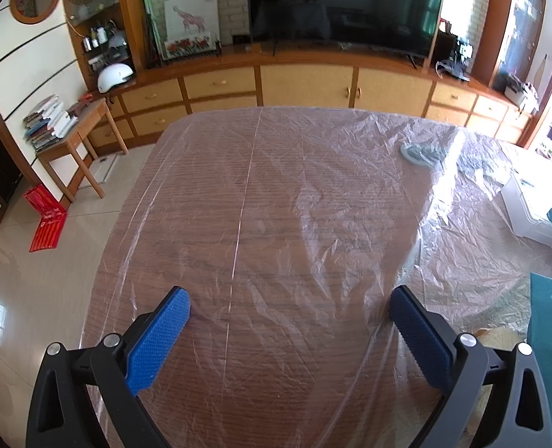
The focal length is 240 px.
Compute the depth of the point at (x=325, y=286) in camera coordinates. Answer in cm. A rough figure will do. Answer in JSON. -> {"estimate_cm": 11}
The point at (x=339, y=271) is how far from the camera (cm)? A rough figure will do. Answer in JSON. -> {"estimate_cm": 12}
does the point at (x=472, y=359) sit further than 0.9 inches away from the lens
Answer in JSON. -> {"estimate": true}
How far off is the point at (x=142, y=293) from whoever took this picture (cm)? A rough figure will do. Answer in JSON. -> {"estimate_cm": 11}
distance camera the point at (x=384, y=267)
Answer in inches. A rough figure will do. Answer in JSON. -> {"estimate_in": 5}
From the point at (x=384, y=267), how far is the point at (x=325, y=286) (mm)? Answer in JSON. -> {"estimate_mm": 35}
